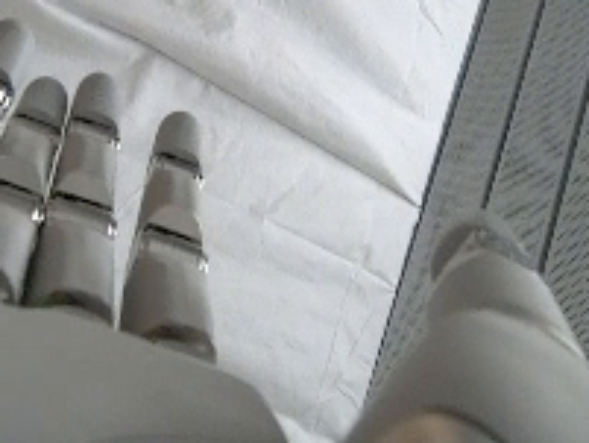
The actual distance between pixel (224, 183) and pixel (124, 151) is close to 133 mm.
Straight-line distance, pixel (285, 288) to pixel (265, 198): 110 mm.
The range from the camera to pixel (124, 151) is 717 mm.
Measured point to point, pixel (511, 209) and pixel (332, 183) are 1015 mm apart.
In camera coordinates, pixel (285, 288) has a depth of 846 mm.
